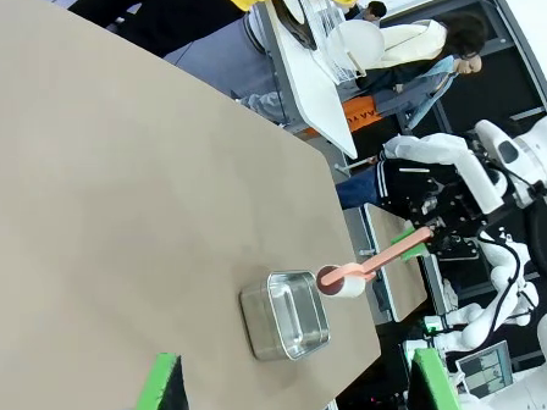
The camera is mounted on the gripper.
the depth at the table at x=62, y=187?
Approximately 399 mm.
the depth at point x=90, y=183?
Approximately 435 mm.
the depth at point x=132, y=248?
Approximately 458 mm.
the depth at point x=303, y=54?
Approximately 1483 mm.
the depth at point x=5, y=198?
Approximately 334 mm.
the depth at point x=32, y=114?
Approximately 388 mm.
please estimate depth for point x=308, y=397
Approximately 686 mm.
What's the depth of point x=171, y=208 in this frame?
Approximately 545 mm.
